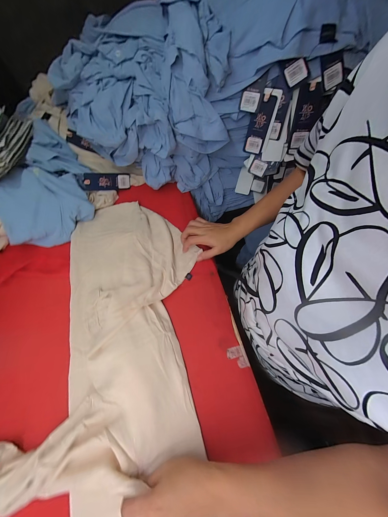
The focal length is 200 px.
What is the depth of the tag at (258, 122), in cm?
45.3
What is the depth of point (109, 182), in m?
0.547
